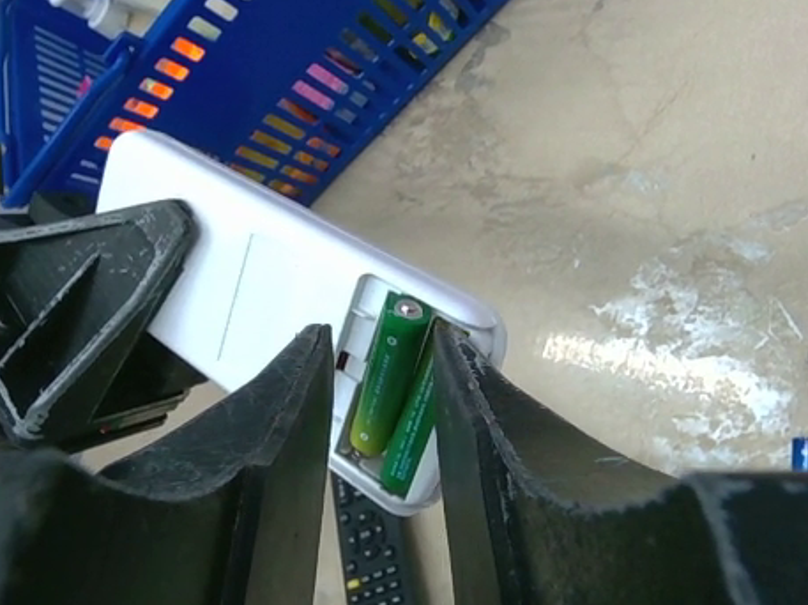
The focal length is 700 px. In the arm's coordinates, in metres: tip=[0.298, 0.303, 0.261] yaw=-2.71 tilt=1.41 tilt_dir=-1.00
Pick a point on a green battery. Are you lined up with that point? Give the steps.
Green battery: at (391, 384)
Spot straight below the gripper: (381, 340)
Offset right in the image: about -0.003 m
Offset up in the image: about -0.007 m
Image right, in the arm's axes = (cos(yaw), sin(yaw)) = (cos(-2.71), sin(-2.71)) = (-0.908, -0.418)
Image up, in the arm's axes = (-sin(yaw), cos(yaw)) = (0.418, -0.908)
Move = offset right * image right + offset up * image up = -0.003 * (-0.908, -0.418) + (-0.007) * (0.418, -0.908) = (0.000, 0.008) m
Target = tip + move = (0.298, 0.303) + (0.000, 0.008) = (0.298, 0.311) m
Length of the move = sqrt(0.000^2 + 0.008^2) = 0.008 m
Lined up (within 0.02 m)? 0.008 < 0.02, so yes
